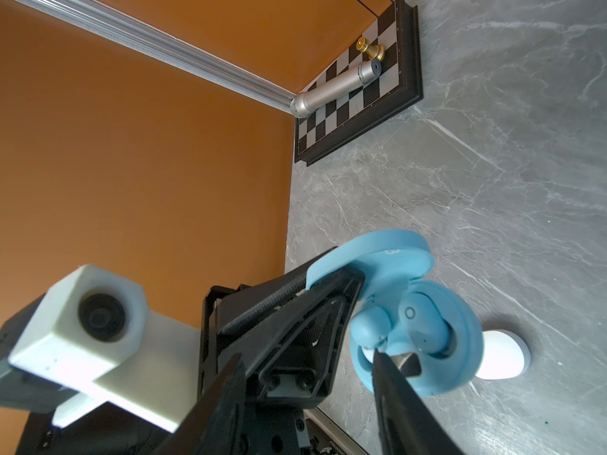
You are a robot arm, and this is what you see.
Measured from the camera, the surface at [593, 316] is 21.3 centimetres away.
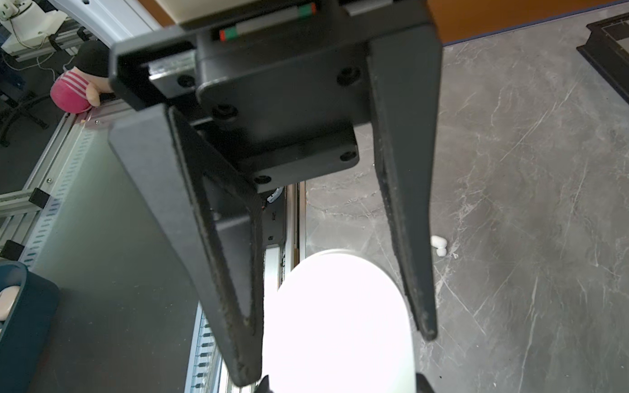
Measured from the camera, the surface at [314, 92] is 10.2 centimetres away.
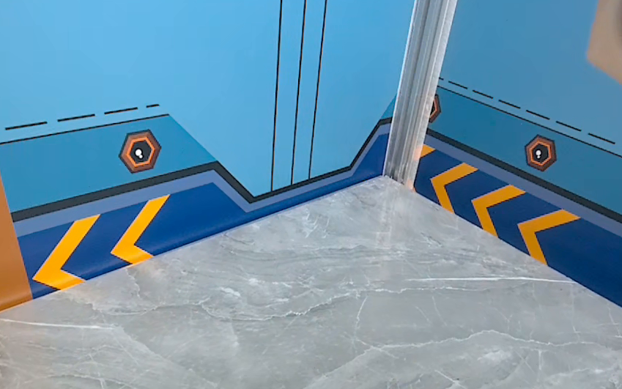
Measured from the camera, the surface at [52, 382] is 40.9 centimetres away.
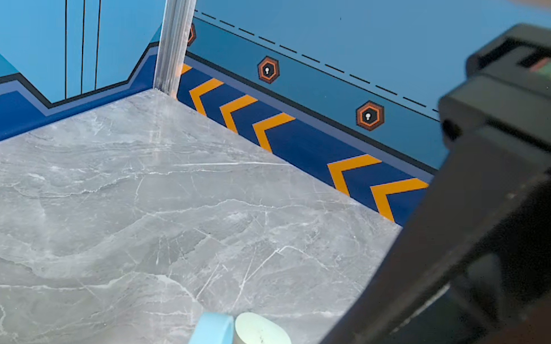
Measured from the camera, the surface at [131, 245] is 43.4 centimetres away.
